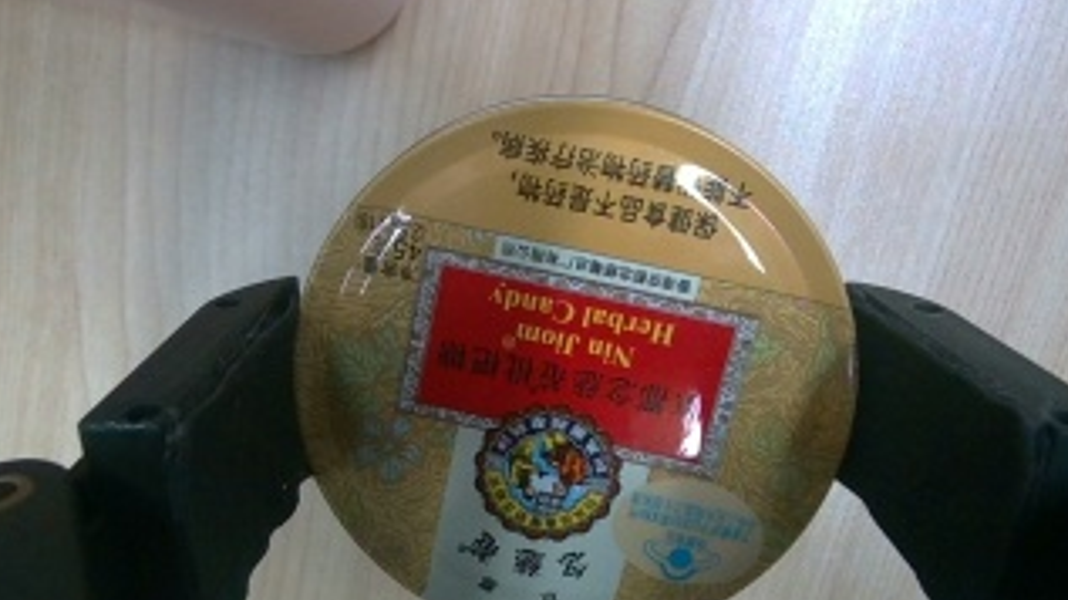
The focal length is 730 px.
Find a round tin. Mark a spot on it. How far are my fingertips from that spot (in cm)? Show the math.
Where the fingertips would meet: pixel (561, 352), depth ≈ 11.4 cm
Round tin: pixel (574, 385), depth ≈ 8.6 cm
Forward = object depth - fingertip depth = 8.6 - 11.4 = -2.8 cm
Right of the fingertips ≈ -0.1 cm
Down from the fingertips ≈ 0.2 cm
Straight-line distance = √(forward² + right² + down²) = √((-2.8)² + (-0.1)² + 0.2²) = 2.8 cm
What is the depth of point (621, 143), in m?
0.081
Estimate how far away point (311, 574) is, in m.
0.204
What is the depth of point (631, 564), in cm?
9.1
